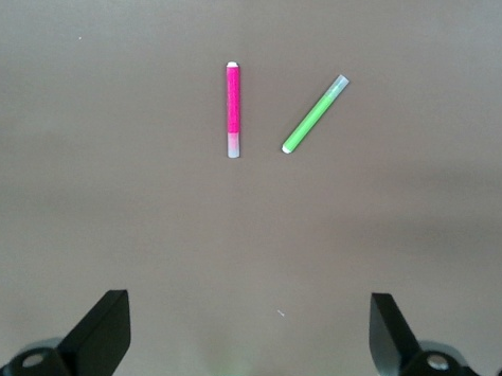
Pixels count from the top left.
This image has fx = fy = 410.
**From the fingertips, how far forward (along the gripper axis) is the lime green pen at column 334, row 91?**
~410 mm

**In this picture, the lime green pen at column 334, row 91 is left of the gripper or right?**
Right

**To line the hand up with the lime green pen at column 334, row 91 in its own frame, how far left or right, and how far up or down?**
87 mm right, 98 mm up

